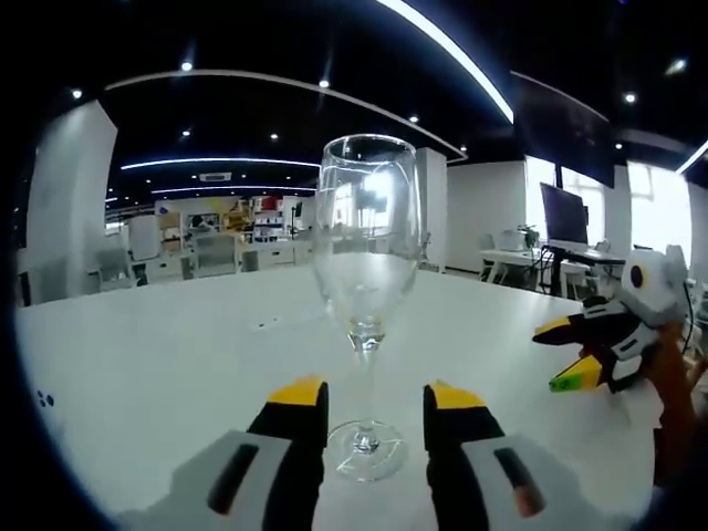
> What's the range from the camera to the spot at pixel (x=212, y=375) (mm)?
About 232 mm.
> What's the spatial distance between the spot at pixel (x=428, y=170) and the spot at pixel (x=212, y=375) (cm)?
approx 481.4 cm
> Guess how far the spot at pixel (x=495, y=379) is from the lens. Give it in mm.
Roughly 243 mm from the viewpoint.
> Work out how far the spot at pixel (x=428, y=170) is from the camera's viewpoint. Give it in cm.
About 428.7 cm from the camera.
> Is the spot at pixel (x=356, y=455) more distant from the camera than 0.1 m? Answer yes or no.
yes
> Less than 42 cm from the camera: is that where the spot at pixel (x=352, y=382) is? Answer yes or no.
yes
